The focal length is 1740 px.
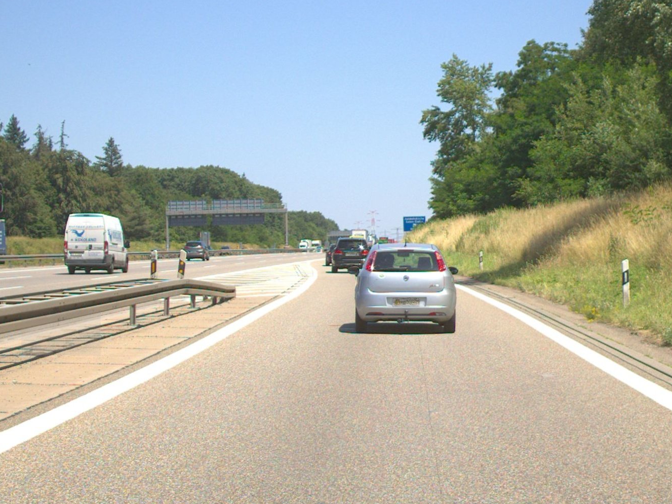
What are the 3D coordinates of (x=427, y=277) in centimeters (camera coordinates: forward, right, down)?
(2697, 142, 39)

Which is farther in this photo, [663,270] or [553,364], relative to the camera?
[663,270]

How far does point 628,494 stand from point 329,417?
4798 millimetres

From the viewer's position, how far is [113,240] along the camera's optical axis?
78.1 metres

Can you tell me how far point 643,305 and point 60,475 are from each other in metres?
23.0

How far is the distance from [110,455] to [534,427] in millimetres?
3690

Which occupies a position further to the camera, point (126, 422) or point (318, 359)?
point (318, 359)

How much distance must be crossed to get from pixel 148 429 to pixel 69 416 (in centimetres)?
118

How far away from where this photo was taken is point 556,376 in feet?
63.2

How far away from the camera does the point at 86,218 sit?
78143 millimetres

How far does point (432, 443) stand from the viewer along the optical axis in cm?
1288

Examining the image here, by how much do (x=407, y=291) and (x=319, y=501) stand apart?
17053 millimetres

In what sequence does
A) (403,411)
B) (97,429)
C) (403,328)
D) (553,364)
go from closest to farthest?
(97,429), (403,411), (553,364), (403,328)

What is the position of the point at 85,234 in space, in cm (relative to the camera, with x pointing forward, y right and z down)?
(7807, -1122, -77)

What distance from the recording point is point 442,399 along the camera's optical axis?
1661 centimetres

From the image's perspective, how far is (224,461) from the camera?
11.9 metres

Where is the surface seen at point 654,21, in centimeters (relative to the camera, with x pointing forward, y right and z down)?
(5985, 1101, -792)

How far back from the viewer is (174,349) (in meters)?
23.4

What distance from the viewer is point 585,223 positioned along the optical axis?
216 ft

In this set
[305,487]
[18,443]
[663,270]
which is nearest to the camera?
[305,487]

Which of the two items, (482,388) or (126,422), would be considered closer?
(126,422)

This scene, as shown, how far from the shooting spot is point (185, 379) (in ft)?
61.6

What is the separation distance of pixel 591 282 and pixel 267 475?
1345 inches
